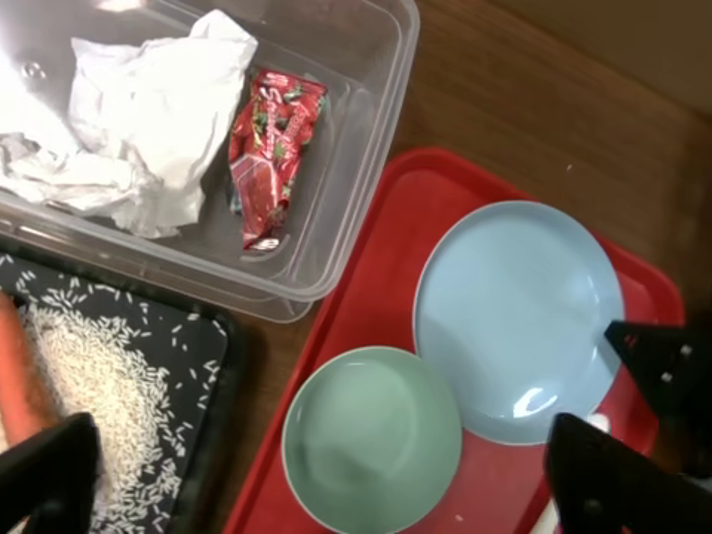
In the gripper's forward direction, the gap from the tips to the red wrapper measures 26 cm.
To aim the arm at the red wrapper, jog it 4 cm to the left and 1 cm up.
